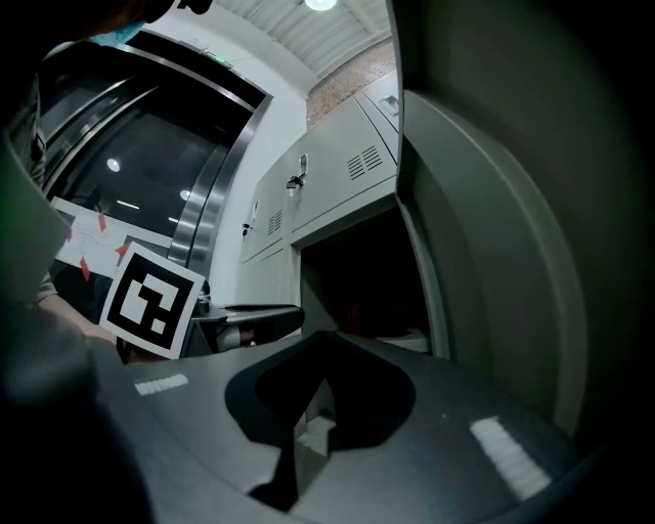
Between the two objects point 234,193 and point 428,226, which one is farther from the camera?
point 234,193

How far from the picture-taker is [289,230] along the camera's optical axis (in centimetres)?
36.6

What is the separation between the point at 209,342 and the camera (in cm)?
9.8

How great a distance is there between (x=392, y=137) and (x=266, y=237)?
1.316ft

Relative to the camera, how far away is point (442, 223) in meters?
0.119

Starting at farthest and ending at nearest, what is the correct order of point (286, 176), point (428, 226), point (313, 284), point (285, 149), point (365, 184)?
1. point (285, 149)
2. point (286, 176)
3. point (313, 284)
4. point (365, 184)
5. point (428, 226)

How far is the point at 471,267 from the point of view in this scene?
83 millimetres

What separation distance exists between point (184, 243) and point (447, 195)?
0.874m

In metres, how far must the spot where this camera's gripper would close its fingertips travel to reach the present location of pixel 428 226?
0.157

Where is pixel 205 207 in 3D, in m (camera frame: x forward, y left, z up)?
(0.492, 0.470, 0.195)

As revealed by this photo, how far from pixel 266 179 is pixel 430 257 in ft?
2.207

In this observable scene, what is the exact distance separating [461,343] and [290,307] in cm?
18.6

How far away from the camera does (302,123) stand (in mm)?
1469

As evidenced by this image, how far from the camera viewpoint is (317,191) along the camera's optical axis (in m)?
0.332

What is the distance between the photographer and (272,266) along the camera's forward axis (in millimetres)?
376

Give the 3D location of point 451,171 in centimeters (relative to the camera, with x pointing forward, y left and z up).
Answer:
(7.0, -7.4, 5.1)

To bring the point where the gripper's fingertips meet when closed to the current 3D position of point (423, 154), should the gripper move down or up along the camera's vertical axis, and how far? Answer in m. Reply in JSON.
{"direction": "up", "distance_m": 0.135}

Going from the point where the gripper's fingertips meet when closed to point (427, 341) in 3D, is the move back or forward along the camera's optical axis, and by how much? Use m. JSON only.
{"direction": "forward", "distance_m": 0.068}

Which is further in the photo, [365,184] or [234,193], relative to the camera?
[234,193]

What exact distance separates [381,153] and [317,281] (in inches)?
12.28

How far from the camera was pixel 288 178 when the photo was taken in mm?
458

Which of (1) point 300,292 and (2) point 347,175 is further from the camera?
(1) point 300,292

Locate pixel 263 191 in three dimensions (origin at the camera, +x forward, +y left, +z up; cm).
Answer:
(58.0, 26.0, 27.0)

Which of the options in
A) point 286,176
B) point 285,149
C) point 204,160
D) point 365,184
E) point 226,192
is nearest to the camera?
point 365,184

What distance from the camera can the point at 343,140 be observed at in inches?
12.77

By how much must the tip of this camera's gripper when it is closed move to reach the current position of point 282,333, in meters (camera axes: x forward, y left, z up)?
(0.049, 0.041, -0.029)

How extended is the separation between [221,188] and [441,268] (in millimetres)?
776
